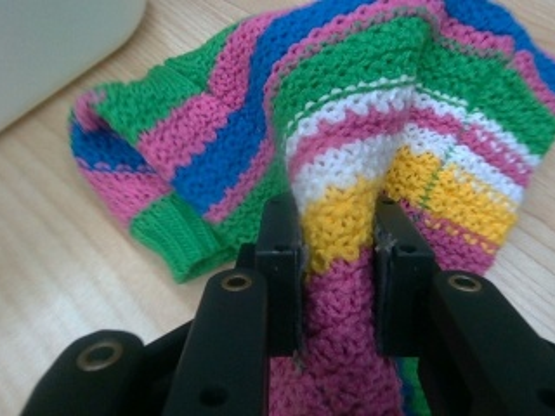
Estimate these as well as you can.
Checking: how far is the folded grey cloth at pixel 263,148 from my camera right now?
not visible
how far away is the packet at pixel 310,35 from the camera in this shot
not in frame
Tell me how far into the scene the spot at 358,286 sits, measured from the camera.
~7.6 centimetres
